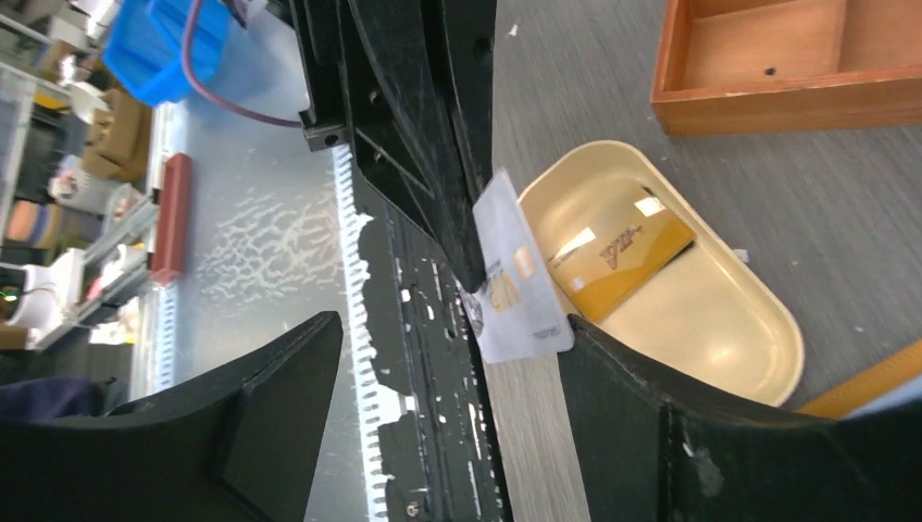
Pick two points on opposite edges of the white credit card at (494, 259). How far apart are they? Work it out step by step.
Physical size ≈ 5.4 cm
Edges: (474, 206), (532, 356)
Size in the image = sqrt((532 - 474)^2 + (356 - 206)^2) = 161 px
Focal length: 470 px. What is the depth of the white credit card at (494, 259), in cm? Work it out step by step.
Depth = focal length * physical size / size in the image = 470 * 5.4 / 161 = 15.8 cm
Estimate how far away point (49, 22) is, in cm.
374.2
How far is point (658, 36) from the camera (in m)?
0.345
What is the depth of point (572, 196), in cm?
34.3
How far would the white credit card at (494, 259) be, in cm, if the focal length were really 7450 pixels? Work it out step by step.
Depth = focal length * physical size / size in the image = 7450 * 5.4 / 161 = 249.9 cm
